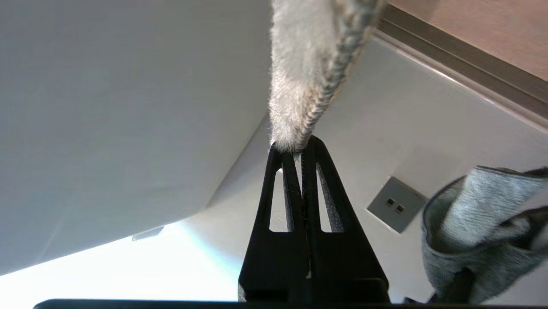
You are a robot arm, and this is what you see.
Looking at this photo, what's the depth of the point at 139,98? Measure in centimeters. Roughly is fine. 36 centimeters
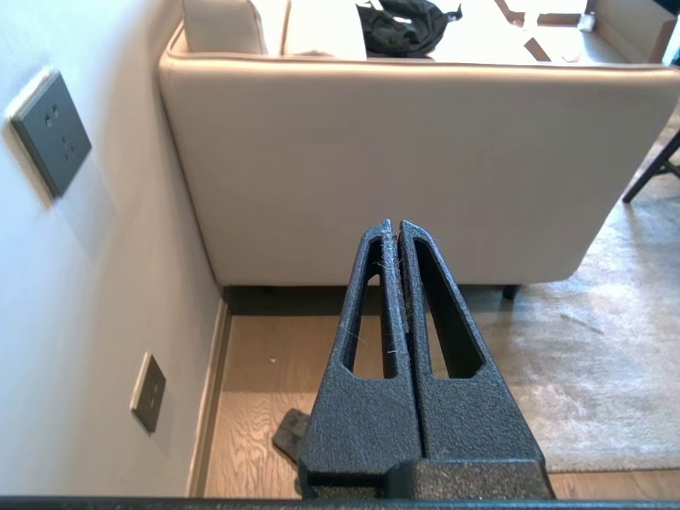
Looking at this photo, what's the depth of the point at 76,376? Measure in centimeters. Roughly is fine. 48 centimeters
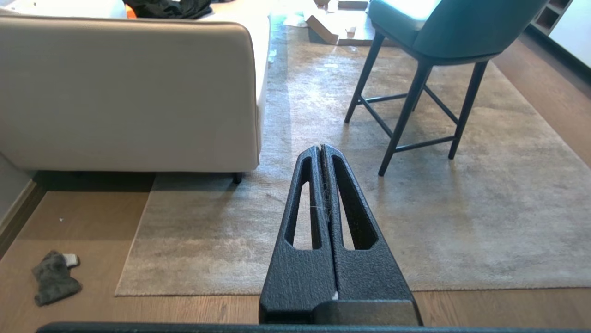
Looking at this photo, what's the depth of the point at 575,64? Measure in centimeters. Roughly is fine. 208 centimeters
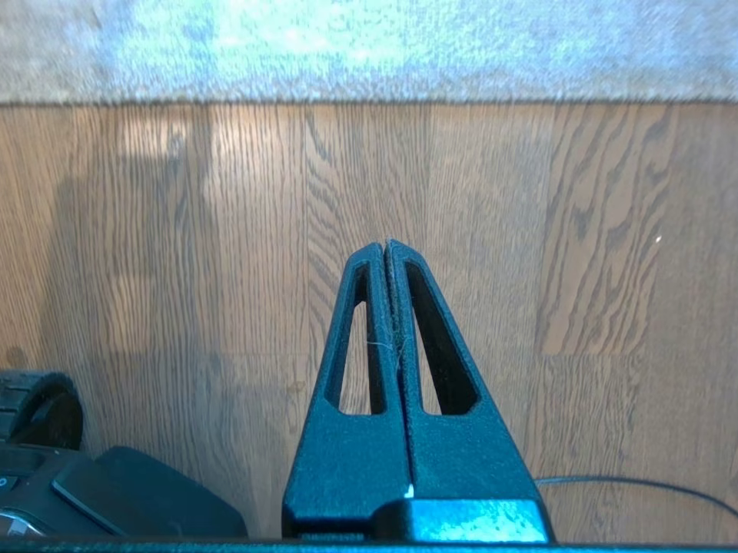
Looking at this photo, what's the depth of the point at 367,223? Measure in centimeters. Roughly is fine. 53 centimeters
